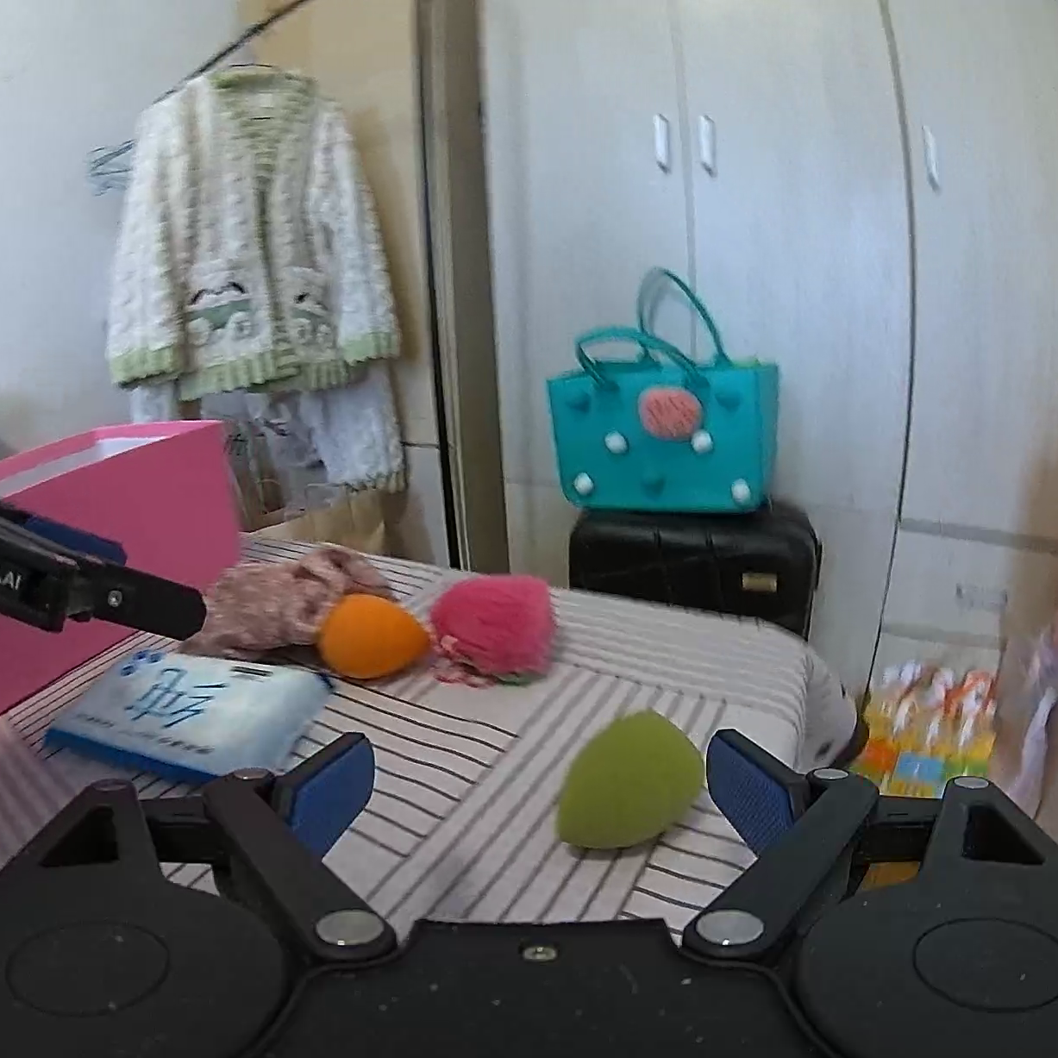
Q: If arms enter from the left and right edges of the photo and the nearer arm always does the grasp, should the right arm take the glossy wipes packet at [189, 708]?
A: no
Q: In standard image pixel coordinates, would the check x(the orange sponge at [372, 636]) < x(the glossy wipes packet at [189, 708]) pass?
A: no
Q: Suppose the green sponge at [626, 783] and the orange sponge at [372, 636] traded spots. Would the green sponge at [626, 783] then be nearer the camera than the orange sponge at [372, 636]?
A: no
Q: Would the green sponge at [626, 783] lead if the fuzzy pink pom-pom and the green sponge at [626, 783] got reeled in toward the camera together?
A: yes
